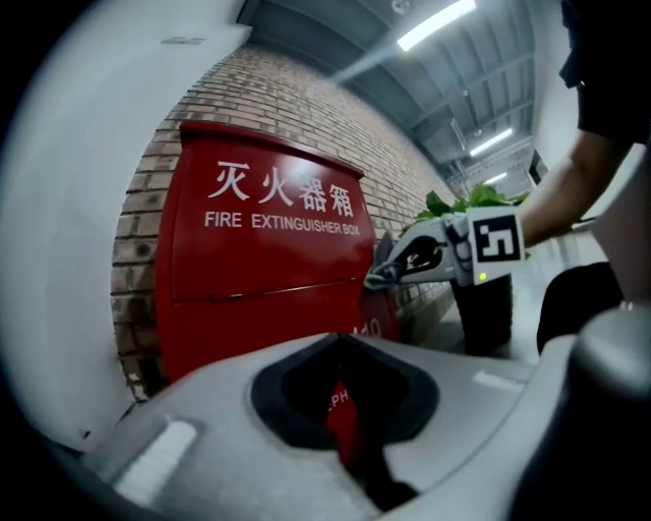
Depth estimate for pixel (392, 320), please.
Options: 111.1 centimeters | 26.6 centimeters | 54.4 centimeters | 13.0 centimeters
26.6 centimeters
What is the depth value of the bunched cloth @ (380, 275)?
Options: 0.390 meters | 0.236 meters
0.236 meters
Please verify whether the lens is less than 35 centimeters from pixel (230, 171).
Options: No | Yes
Yes
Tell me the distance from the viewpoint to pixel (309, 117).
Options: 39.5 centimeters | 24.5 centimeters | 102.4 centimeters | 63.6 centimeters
63.6 centimeters
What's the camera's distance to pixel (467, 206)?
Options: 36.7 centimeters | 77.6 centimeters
36.7 centimeters
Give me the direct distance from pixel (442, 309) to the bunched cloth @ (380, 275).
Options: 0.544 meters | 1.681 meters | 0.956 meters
0.956 meters
